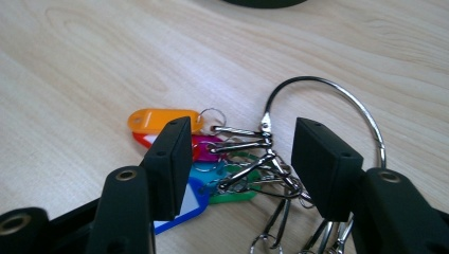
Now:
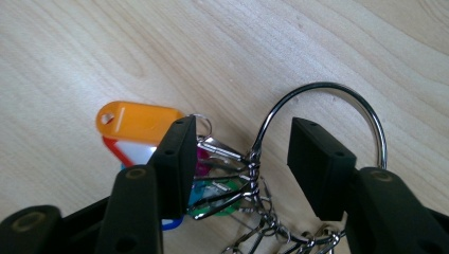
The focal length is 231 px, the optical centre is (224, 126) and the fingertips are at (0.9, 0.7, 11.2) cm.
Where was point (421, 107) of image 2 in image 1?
[389, 92]
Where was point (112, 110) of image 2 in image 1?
[141, 114]
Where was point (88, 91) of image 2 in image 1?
[121, 105]
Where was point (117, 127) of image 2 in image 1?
[145, 124]
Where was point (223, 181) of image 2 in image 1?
[244, 153]
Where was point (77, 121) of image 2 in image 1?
[109, 129]
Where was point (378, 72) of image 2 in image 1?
[345, 72]
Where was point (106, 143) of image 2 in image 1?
[135, 137]
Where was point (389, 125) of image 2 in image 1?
[370, 107]
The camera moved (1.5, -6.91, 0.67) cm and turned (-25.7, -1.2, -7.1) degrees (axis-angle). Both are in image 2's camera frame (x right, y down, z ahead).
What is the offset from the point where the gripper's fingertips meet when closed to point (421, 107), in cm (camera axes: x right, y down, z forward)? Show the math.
In image 1: (389, 92)
Lens distortion: small
Corrected for the turn = (389, 92) rotated by (25.7, 1.2, 7.1) degrees = (436, -4)
Disparity in y = -4 − 107 = -111 px
Pixels from centre = -4 − 126 = -130 px
Depth = (focal length × move down − pixels from centre × move ahead) / disparity = (231 × (-6.91) − (-130) × 0.67) / (-111) = (-1596.21 − (-87.1)) / (-111) = -1509.11 / (-111) = 13.6 cm
Right of the camera ≈ 11.8 cm
Down from the camera ≈ -1.2 cm
Offset = (right, down, depth) − fingertips = (11.8, -1.2, 13.6) − (0.9, 0.7, 11.2) = (10.9, -1.9, 2.4) cm
If I closed now, would that point be between the fingertips? no
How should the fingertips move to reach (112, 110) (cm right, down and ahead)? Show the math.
In image 1: (141, 114)
Lens distortion: small
Corrected for the turn = (141, 114) rotated by (25.7, 1.2, 7.1) degrees = (144, -12)
Disparity in y = -12 − 110 = -122 px
Pixels from centre = -12 − 126 = -138 px
Depth = (focal length × move down − pixels from centre × move ahead) / disparity = (231 × (-6.91) − (-138) × 0.67) / (-122) = (-1596.21 − (-92.46)) / (-122) = -1503.75 / (-122) = 12.3 cm
Right of the camera = (x − centre x) × depth / focal length = (112 − 224) × 12.3 / 231 = -6.0 cm
Down from the camera = (y − centre y) × depth / focal length = (110 − 126) × 12.3 / 231 = -0.9 cm
Offset = (right, down, depth) − fingertips = (-6.0, -0.9, 12.3) − (0.9, 0.7, 11.2) = (-6.9, -1.6, 1.1) cm
If I closed now, would that point be between the fingertips? no
